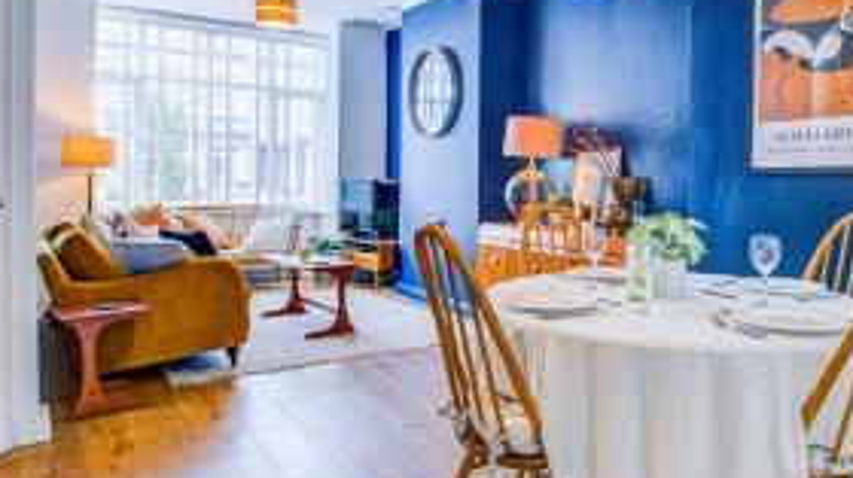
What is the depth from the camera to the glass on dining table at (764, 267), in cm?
189.3
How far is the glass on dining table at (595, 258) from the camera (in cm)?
211.1
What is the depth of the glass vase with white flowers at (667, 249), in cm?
193.0
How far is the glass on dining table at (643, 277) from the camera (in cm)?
186.1
